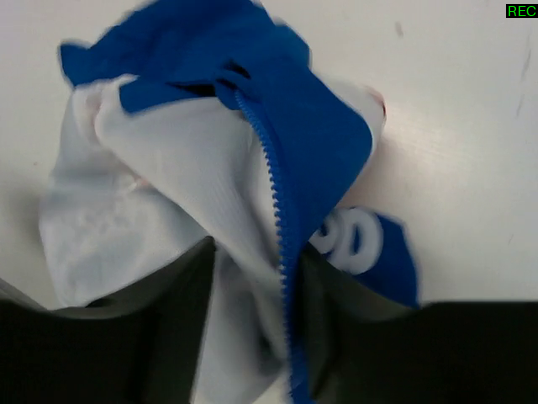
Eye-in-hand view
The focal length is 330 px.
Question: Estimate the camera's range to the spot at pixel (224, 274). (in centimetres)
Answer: 14.0

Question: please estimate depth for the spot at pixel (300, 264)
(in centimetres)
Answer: 11.2

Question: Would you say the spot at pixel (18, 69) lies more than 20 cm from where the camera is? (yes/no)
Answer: Yes

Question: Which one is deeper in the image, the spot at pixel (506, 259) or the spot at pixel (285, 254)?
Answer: spot at pixel (506, 259)

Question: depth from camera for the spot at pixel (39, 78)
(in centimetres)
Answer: 48.4

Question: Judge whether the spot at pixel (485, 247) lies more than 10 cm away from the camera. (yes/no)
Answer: Yes

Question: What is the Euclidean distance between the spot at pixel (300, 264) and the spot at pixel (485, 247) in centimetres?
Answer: 25.2

